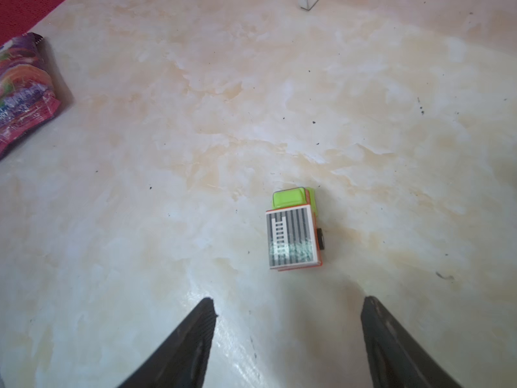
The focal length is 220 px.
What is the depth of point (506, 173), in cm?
13.7
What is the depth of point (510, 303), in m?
0.12
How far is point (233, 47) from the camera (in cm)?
22.6
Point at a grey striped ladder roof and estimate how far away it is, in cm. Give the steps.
Location: (293, 232)
Edge pixels: (267, 231), (316, 226)
Apparent span = sqrt((316 - 267)**2 + (231 - 226)**2) = 49 px
Physical span ~ 2.7 cm
Depth = focal length * physical span / apparent span = 220 * 2.7 / 49 = 12.1 cm
